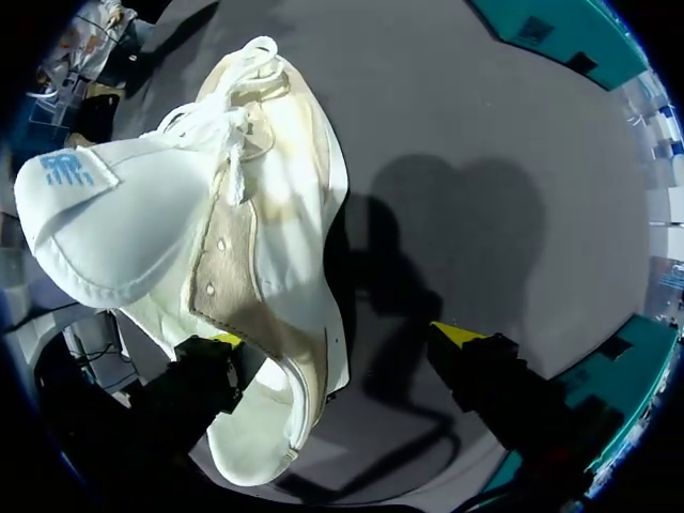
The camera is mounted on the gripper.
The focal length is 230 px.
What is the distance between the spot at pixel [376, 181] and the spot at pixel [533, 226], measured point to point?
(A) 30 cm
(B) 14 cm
(B)
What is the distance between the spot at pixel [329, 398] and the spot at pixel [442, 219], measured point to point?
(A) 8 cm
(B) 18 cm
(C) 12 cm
(B)
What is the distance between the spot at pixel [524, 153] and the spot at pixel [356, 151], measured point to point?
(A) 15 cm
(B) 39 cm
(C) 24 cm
(A)
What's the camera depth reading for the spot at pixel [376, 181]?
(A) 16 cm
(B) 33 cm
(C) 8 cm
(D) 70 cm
(A)
